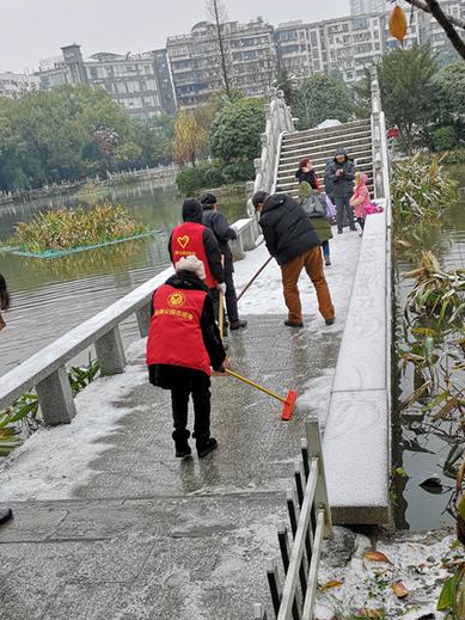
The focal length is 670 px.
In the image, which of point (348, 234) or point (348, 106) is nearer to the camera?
point (348, 234)

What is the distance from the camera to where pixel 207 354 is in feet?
13.9

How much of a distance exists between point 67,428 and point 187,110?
4924 centimetres

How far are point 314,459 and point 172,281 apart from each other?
5.65 ft

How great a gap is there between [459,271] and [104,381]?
441 centimetres

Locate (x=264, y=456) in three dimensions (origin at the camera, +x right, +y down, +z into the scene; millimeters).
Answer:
(210, 955, 4272)

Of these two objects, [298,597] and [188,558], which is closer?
[298,597]

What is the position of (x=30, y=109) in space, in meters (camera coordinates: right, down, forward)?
(-19.47, -19.28, 65.78)

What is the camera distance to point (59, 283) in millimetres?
17679

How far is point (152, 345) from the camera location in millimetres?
4148

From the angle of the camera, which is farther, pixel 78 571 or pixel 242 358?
pixel 242 358

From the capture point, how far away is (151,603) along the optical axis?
2.79 metres

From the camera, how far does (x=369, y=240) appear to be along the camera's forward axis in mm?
9119

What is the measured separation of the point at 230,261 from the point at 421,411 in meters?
2.62

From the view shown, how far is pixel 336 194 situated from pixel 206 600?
10.6 meters

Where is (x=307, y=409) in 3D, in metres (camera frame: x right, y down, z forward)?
(0.56, 0.74, 4.90)

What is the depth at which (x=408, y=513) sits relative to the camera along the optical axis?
4237 millimetres

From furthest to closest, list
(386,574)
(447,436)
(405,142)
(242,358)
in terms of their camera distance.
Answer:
1. (405,142)
2. (242,358)
3. (447,436)
4. (386,574)

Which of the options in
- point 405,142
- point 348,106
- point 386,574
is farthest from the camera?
point 348,106

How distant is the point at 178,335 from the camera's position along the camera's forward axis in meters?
4.11

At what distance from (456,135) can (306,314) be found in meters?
26.2

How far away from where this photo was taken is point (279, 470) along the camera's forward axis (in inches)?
160

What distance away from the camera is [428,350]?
605 cm
